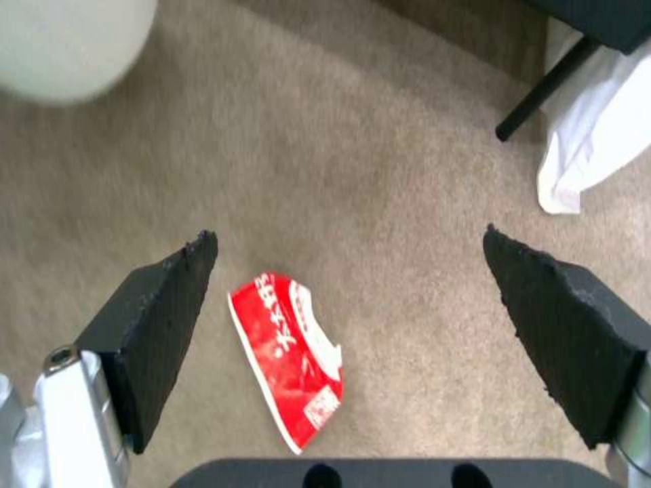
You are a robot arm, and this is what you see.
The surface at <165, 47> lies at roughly 48.7 cm from the camera.
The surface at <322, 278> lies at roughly 45.5 cm from the camera.
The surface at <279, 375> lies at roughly 38.7 cm from the camera.
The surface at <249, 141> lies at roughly 48.1 cm from the camera.
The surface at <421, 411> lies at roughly 43.8 cm from the camera.
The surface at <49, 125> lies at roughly 41.7 cm from the camera.
